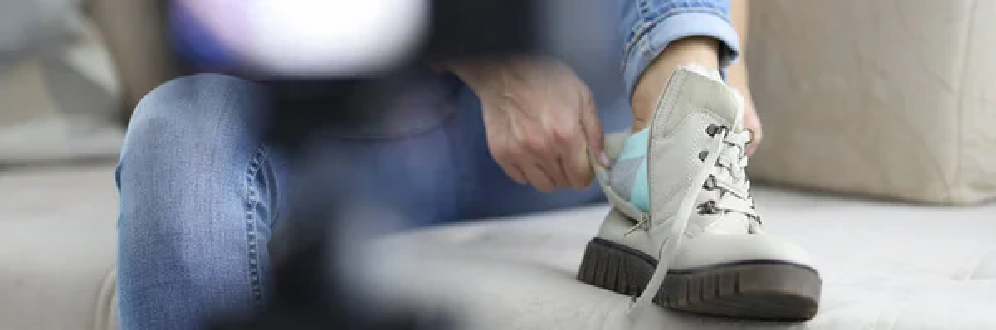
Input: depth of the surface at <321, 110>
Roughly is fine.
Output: about 0.7 metres
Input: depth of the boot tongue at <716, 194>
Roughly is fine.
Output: about 1.3 metres
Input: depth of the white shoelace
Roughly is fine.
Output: about 1.3 metres
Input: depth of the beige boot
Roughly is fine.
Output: about 1.3 metres
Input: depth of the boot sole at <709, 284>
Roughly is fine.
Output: about 1.2 metres
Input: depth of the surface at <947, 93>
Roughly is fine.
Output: about 1.7 metres
